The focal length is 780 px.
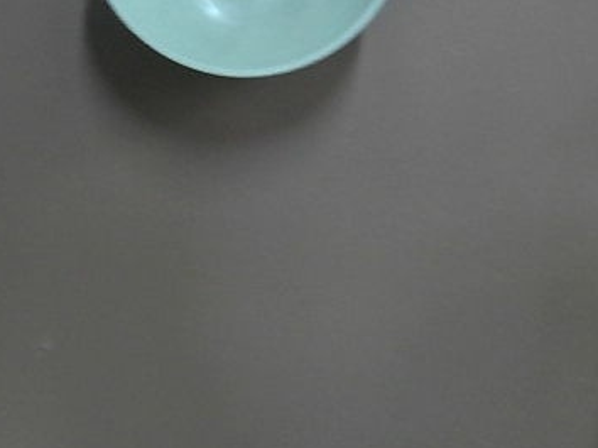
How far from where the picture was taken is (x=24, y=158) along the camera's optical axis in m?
0.373

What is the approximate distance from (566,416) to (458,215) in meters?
0.108

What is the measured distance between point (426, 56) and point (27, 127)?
19.8cm

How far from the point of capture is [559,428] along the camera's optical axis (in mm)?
386

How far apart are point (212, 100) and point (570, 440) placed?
23.7 centimetres

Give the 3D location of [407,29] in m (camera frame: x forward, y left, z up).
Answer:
(0.383, -0.053, 0.096)

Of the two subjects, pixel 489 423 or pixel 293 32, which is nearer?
pixel 293 32

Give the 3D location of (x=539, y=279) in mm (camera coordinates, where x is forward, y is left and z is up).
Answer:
(386, -116, -27)

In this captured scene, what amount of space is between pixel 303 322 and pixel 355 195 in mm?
66

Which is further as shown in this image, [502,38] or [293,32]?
[502,38]

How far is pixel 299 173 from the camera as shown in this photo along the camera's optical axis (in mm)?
380

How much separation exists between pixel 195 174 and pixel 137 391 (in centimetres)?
10.8

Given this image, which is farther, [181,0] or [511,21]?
[511,21]

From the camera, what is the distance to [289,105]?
1.247 feet

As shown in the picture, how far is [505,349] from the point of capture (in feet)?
1.264

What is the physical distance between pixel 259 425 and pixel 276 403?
1.3 centimetres

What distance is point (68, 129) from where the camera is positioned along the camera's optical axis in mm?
374

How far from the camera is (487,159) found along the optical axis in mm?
385

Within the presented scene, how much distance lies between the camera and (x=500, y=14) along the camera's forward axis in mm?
386

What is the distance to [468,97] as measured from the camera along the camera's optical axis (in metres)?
0.385

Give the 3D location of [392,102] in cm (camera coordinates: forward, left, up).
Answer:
(38.3, -4.6, 6.0)
